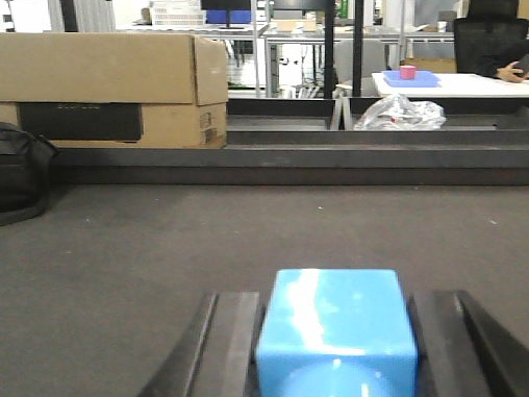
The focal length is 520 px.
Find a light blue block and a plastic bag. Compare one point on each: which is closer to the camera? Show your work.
Light blue block: pixel (336, 347), depth ≈ 8.8 cm
Plastic bag: pixel (392, 113), depth ≈ 176.1 cm
Comparison: 8.8 < 176.1
Answer: light blue block
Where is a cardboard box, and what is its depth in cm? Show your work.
Position in the image: (140, 68)
Edge pixels: (113, 101), (114, 33)
Apparent span = sqrt((114 - 113)^2 + (101 - 33)^2) = 68 px
Real span ≈ 12.5 cm
Depth = focal length * real span / apparent span = 520 * 12.5 / 68 = 95.6 cm
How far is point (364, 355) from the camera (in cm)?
8.6
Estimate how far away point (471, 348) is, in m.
0.089
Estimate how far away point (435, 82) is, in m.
2.292
